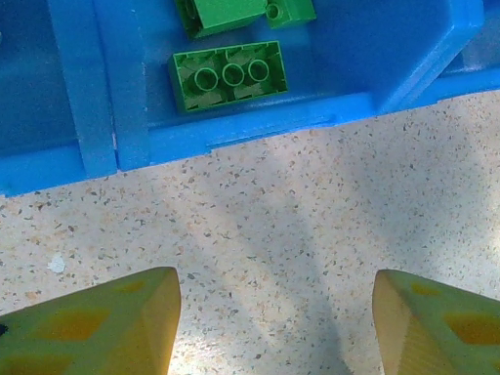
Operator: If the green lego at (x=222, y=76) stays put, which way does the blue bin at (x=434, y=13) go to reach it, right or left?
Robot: Left
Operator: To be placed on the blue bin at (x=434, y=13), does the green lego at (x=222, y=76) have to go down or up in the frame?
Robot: Up
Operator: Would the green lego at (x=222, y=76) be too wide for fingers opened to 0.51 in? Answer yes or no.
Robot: Yes
